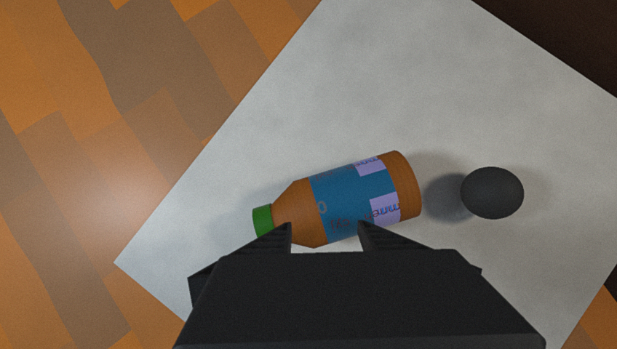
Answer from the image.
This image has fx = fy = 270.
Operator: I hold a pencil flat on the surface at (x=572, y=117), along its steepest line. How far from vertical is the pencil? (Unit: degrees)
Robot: 90°
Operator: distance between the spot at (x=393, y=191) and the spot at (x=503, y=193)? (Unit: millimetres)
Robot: 79 millimetres
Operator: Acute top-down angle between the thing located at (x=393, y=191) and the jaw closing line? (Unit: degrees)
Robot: 16°
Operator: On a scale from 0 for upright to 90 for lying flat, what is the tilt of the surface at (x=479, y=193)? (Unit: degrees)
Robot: 38°
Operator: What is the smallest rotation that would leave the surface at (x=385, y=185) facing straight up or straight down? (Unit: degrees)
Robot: 9°
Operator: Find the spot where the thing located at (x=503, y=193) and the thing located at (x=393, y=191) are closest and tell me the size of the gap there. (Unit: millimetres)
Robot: 42 millimetres
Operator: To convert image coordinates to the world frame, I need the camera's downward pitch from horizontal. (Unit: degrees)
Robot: 85°
